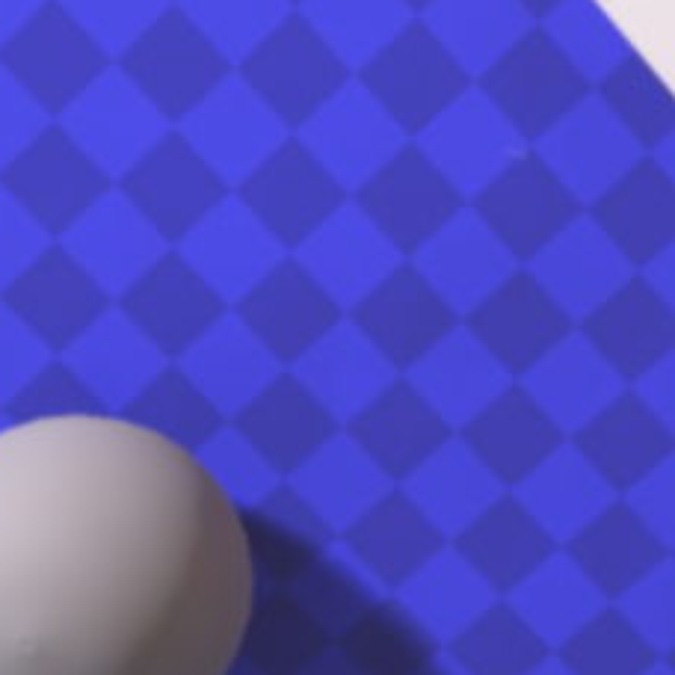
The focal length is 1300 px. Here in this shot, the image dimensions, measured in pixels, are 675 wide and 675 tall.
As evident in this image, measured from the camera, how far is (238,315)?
0.241 meters

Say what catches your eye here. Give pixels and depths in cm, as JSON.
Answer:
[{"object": "ball", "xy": [75, 587], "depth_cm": 19.3}]

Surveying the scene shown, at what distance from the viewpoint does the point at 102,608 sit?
0.194 m

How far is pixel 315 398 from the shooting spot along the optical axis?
0.242m

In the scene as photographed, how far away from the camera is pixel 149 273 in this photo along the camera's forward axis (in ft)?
0.794

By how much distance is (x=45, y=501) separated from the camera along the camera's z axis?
198 mm
